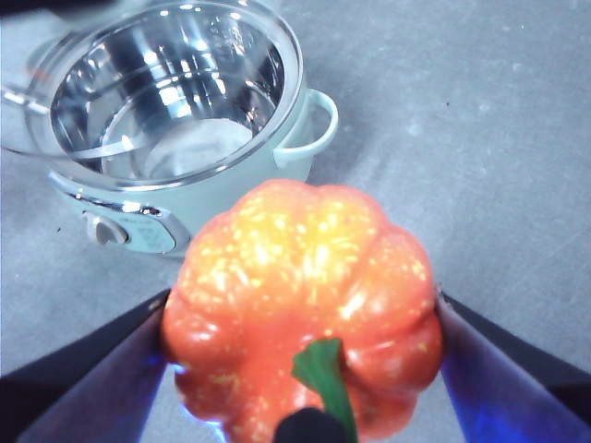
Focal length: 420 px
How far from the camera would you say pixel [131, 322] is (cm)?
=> about 9.5 cm
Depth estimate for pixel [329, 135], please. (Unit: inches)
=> about 13.3 in
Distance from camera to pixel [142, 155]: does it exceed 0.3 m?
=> yes
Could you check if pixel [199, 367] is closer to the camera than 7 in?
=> yes
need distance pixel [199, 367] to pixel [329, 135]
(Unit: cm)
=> about 26.7 cm
